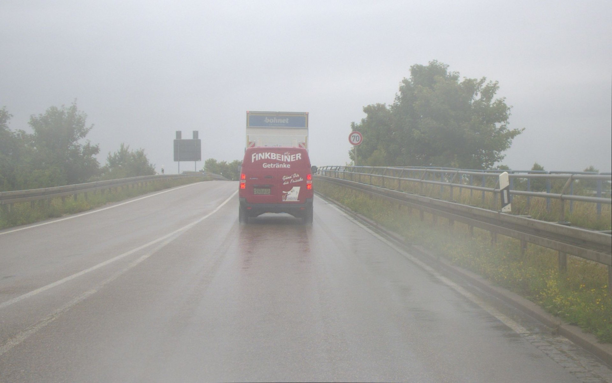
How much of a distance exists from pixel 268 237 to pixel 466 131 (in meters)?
28.1

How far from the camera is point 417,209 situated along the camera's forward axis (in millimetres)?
27715

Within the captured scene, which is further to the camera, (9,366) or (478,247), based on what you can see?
(478,247)

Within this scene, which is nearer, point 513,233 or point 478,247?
point 513,233

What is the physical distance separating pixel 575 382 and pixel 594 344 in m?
1.24

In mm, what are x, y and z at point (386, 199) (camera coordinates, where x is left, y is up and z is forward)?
(-2564, -370, 33854)

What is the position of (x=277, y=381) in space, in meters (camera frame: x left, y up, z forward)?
(0.19, -1.35, 7.68)

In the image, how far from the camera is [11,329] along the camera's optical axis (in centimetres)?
1008

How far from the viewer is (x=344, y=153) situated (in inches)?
1732

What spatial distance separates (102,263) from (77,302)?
14.1 feet

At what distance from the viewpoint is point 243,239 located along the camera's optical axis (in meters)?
26.0

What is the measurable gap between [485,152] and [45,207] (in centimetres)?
2893

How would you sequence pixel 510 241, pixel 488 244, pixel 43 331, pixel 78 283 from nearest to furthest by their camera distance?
pixel 43 331 → pixel 78 283 → pixel 488 244 → pixel 510 241

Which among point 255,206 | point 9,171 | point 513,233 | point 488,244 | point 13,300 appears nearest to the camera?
point 13,300

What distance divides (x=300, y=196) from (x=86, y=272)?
449 inches

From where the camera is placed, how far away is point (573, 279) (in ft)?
41.7

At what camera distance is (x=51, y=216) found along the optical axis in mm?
29395

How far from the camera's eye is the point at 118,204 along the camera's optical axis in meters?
37.4

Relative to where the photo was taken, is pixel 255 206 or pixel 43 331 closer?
pixel 43 331

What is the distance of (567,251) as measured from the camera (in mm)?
12114

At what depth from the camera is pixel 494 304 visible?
1348cm

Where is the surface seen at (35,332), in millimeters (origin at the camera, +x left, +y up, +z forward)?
(2441, -1302, 9922)

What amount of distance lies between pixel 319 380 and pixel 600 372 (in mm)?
2109
